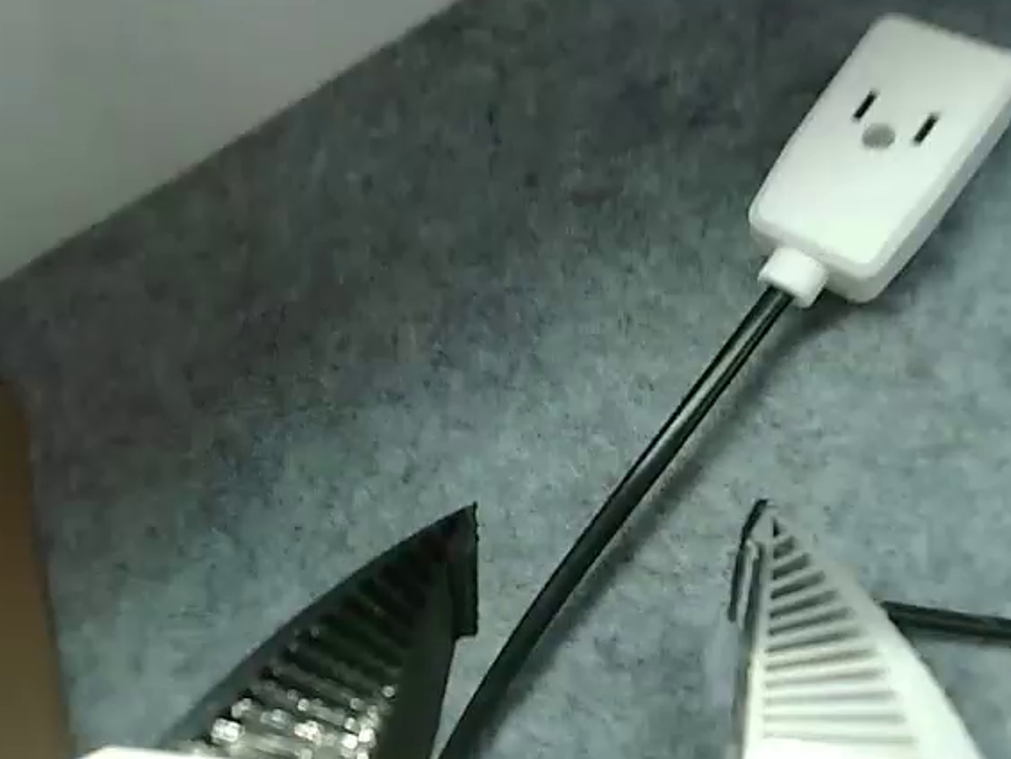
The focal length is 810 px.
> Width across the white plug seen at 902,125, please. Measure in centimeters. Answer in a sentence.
To grasp the white plug seen at 902,125, the gripper must open about 3.1 centimeters.
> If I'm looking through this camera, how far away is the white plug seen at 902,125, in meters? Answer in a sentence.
Along the camera's viewing axis, the white plug seen at 902,125 is 0.150 meters out.
